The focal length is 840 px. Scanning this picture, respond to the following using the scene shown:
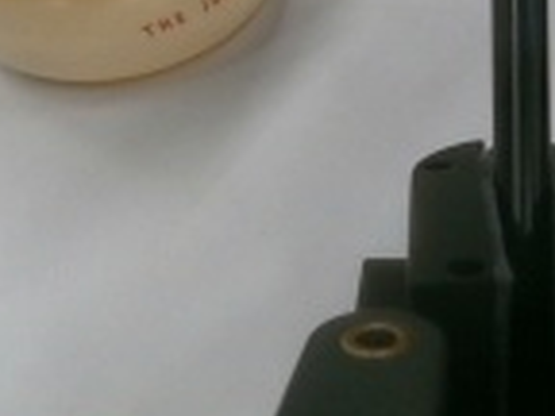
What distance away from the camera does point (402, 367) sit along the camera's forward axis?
0.075 meters

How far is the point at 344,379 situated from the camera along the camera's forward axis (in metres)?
0.074

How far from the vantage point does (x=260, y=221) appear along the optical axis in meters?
0.221

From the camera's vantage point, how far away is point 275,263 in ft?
0.694

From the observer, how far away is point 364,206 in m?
0.218

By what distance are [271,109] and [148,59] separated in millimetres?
36

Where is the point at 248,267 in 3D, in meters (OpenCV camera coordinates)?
(-0.006, 0.015, 0.212)

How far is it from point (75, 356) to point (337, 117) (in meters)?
0.094

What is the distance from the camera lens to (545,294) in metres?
0.095

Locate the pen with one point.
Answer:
[522, 9]

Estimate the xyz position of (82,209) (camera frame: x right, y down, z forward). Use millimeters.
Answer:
(-49, 1, 236)

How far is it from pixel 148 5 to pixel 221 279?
3.02 inches

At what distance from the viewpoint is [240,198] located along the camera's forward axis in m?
0.227

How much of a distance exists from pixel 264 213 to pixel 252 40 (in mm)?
68

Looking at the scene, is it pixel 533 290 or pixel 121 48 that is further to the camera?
pixel 121 48

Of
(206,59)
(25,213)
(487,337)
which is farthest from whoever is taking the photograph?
(206,59)

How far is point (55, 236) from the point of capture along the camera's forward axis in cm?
23.1

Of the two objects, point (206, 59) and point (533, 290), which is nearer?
point (533, 290)
